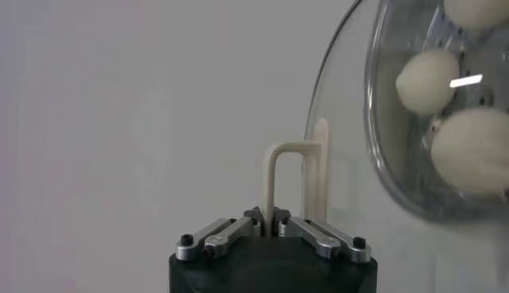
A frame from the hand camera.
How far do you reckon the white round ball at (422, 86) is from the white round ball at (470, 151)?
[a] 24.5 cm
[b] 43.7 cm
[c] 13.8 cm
[c]

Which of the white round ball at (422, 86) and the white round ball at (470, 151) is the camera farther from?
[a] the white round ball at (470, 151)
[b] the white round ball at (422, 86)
[b]

